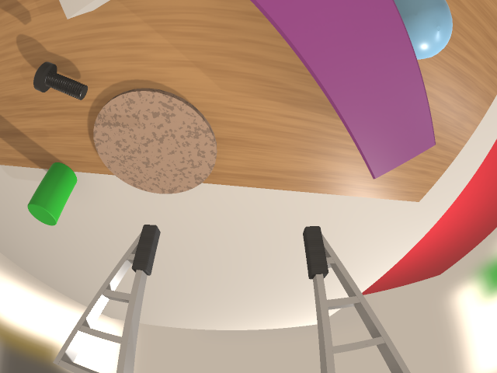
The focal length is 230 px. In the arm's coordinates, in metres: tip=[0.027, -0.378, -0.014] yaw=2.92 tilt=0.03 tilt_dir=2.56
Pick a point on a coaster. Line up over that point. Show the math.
Coaster: pixel (155, 141)
Where the gripper would land: (232, 142)
Gap right in the image ≈ -0.052 m
Gap up in the image ≈ 0.008 m
Image right, in the arm's axes = (cos(yaw), sin(yaw)) = (cos(2.92), sin(2.92)) = (-0.976, 0.220)
Image up, in the arm's axes = (-sin(yaw), cos(yaw)) = (-0.220, -0.976)
Move = gap right · image right + gap up · image up = -0.052 · (-0.976, 0.220) + 0.008 · (-0.220, -0.976) = (0.049, -0.019) m
Target = tip + move = (0.027, -0.378) + (0.049, -0.019) = (0.076, -0.397) m
Distance to move = √(0.049² + (-0.019)²) = 0.053 m
Lined up before the move (within 0.02 m)? 0.053 ≥ 0.02, so no
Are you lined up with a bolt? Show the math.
Bolt: pixel (57, 81)
Where the gripper would land: (232, 142)
Gap right in the image ≈ -0.103 m
Gap up in the image ≈ 0.066 m
Image right, in the arm's axes = (cos(yaw), sin(yaw)) = (cos(2.92), sin(2.92)) = (-0.976, 0.220)
Image up, in the arm's axes = (-sin(yaw), cos(yaw)) = (-0.220, -0.976)
Move = gap right · image right + gap up · image up = -0.103 · (-0.976, 0.220) + 0.066 · (-0.220, -0.976) = (0.086, -0.087) m
Target = tip + move = (0.027, -0.378) + (0.086, -0.087) = (0.113, -0.465) m
Distance to move = √(0.086² + (-0.087)²) = 0.122 m
Lined up (within 0.02 m)? 0.122 ≥ 0.02, so no
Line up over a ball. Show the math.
Ball: pixel (426, 25)
Where the gripper would land: (232, 142)
Gap right in the image ≈ 0.080 m
Gap up in the image ≈ 0.095 m
Image right, in the arm's axes = (cos(yaw), sin(yaw)) = (cos(2.92), sin(2.92)) = (-0.976, 0.220)
Image up, in the arm's axes = (-sin(yaw), cos(yaw)) = (-0.220, -0.976)
Move = gap right · image right + gap up · image up = 0.080 · (-0.976, 0.220) + 0.095 · (-0.220, -0.976) = (-0.099, -0.075) m
Target = tip + move = (0.027, -0.378) + (-0.099, -0.075) = (-0.072, -0.453) m
Distance to move = √((-0.099)² + (-0.075)²) = 0.124 m
Lined up before the move (within 0.02 m)? 0.124 ≥ 0.02, so no
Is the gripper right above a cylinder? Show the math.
Cylinder: pixel (52, 193)
Where the gripper would land: (232, 142)
Gap right in the image ≈ -0.148 m
Gap up in the image ≈ -0.013 m
Image right, in the arm's axes = (cos(yaw), sin(yaw)) = (cos(2.92), sin(2.92)) = (-0.976, 0.220)
Image up, in the arm's axes = (-sin(yaw), cos(yaw)) = (-0.220, -0.976)
Move = gap right · image right + gap up · image up = -0.148 · (-0.976, 0.220) + (-0.013) · (-0.220, -0.976) = (0.147, -0.020) m
Target = tip + move = (0.027, -0.378) + (0.147, -0.020) = (0.174, -0.398) m
Distance to move = √(0.147² + (-0.020)²) = 0.148 m
Lined up (within 0.02 m)? 0.148 ≥ 0.02, so no
